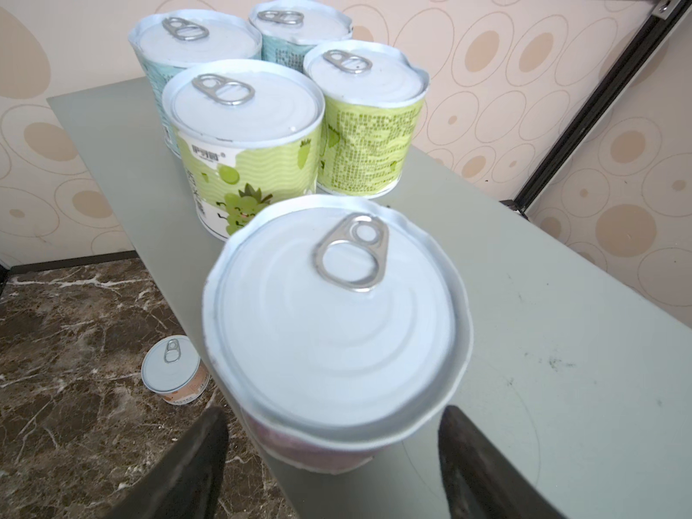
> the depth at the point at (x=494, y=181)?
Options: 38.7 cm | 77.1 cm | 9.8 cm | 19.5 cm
77.1 cm
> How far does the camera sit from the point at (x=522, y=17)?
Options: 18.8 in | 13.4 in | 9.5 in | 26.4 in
18.8 in
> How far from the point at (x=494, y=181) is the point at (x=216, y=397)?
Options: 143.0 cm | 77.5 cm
77.5 cm
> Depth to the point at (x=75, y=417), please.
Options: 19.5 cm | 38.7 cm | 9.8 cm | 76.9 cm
38.7 cm
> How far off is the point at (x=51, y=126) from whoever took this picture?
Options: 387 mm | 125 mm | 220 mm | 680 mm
387 mm
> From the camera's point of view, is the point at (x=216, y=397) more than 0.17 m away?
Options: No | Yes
Yes
